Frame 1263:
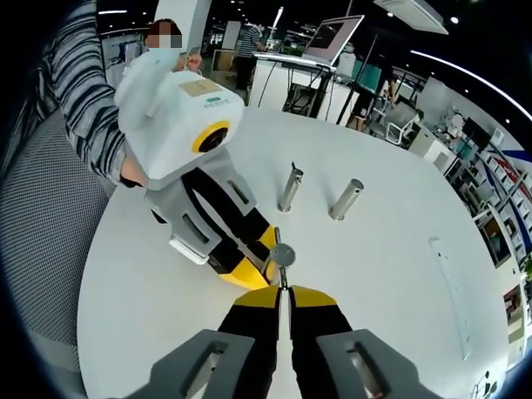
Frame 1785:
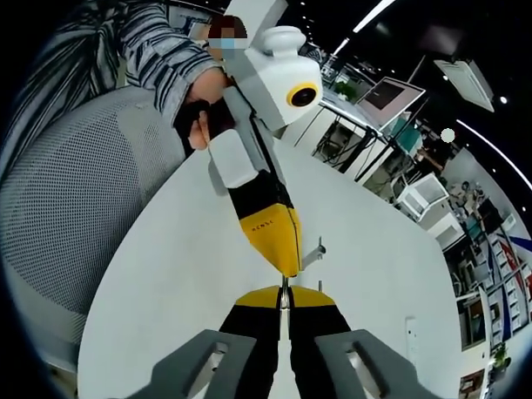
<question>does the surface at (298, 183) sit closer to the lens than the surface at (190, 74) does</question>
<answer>No</answer>
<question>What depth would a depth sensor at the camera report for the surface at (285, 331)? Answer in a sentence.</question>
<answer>It's 19.7 centimeters away.</answer>
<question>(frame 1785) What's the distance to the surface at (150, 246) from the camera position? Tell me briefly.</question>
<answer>Around 20.5 centimeters.</answer>
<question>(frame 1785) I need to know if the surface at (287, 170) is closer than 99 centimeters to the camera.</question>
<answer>Yes</answer>
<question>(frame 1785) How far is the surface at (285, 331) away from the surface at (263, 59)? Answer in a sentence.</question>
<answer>They're about 29.1 centimeters apart.</answer>
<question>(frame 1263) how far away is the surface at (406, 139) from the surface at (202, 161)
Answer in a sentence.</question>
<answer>My estimate is 375.3 centimeters.</answer>
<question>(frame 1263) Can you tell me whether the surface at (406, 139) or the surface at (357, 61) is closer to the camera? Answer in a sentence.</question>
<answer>The surface at (357, 61) sits closer.</answer>
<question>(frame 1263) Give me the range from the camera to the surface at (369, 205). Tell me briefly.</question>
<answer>29.0 centimeters from the camera.</answer>
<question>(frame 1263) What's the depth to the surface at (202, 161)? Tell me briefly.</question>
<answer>Somewhere near 13.6 centimeters.</answer>
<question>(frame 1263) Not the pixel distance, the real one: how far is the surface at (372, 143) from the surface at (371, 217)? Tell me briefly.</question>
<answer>Around 37.2 centimeters.</answer>
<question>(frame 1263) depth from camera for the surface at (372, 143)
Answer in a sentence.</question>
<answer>The depth is 51.7 centimeters.</answer>
